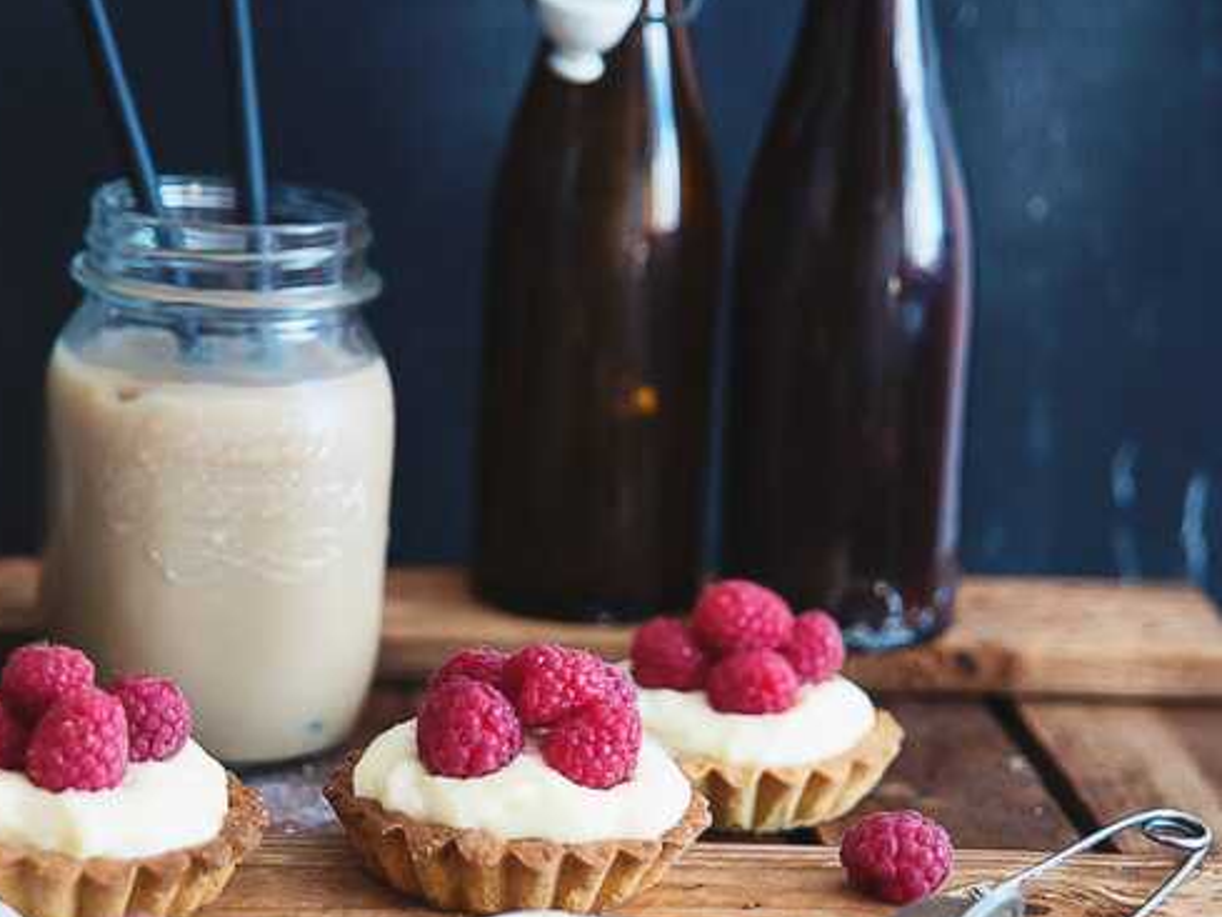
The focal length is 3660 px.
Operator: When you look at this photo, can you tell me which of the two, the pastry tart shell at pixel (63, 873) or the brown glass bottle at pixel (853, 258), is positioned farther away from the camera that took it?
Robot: the brown glass bottle
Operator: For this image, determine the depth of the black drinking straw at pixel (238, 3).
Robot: 86.4 centimeters
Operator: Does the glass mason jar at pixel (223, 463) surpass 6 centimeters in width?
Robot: yes
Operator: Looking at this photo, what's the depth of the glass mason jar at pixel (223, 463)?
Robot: 85.3 centimeters
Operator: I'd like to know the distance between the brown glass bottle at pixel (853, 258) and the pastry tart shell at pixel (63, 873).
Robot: 27.4 centimeters
